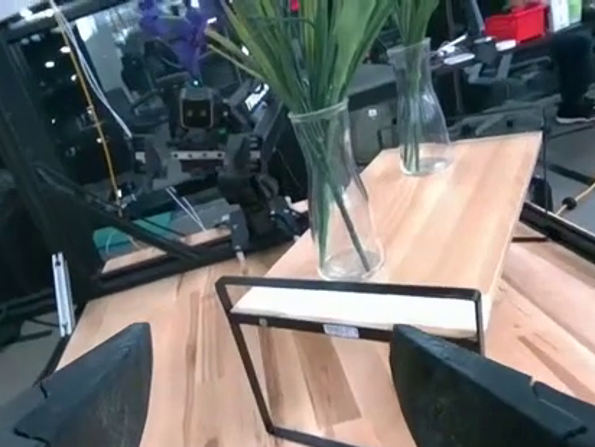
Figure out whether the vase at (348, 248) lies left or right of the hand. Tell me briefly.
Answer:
It's right for the vase at (348, 248).
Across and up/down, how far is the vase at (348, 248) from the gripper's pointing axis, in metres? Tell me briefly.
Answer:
Move 0.085 meters right and 0.073 meters down.
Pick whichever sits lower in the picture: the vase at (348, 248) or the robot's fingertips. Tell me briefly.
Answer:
In the picture, the robot's fingertips appear lower than the vase at (348, 248).
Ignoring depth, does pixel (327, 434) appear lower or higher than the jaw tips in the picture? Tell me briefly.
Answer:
Pixel (327, 434) is lower in the picture.
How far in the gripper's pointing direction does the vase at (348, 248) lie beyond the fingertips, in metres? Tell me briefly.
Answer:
The vase at (348, 248) is 0.276 meters ahead.
